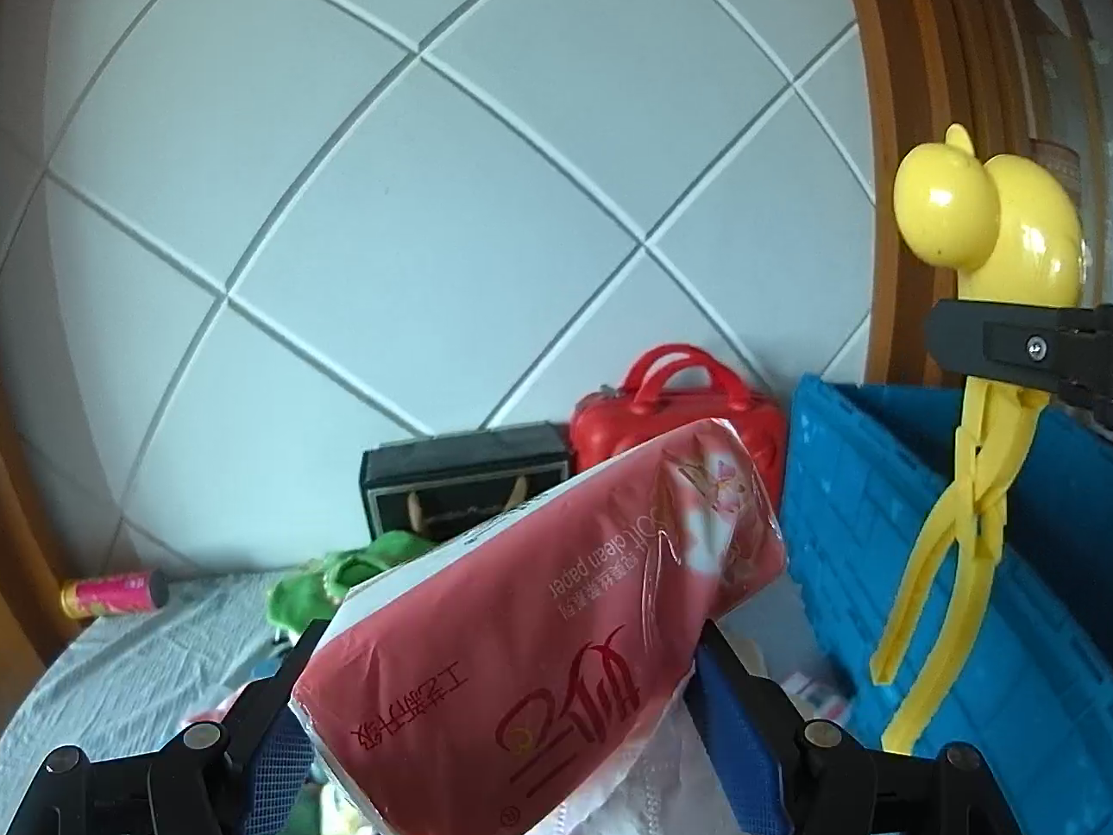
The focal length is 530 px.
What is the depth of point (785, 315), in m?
0.771
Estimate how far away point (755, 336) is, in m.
0.780
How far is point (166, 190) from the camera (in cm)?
52.7
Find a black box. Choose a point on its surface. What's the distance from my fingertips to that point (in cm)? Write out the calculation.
Where the fingertips would meet: pixel (513, 621), depth ≈ 13.1 cm
Black box: pixel (430, 487), depth ≈ 65.2 cm
Ahead = object depth − fingertip depth = 65.2 − 13.1 = 52.1 cm
Right of the fingertips ≈ -10.4 cm
Down from the fingertips ≈ -2.8 cm
Total distance = √(ahead² + right² + down²) = √(52.1² + (-10.4)² + (-2.8)²) = 53.2 cm
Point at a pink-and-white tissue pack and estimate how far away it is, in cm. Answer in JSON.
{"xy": [482, 674], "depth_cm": 8.3}
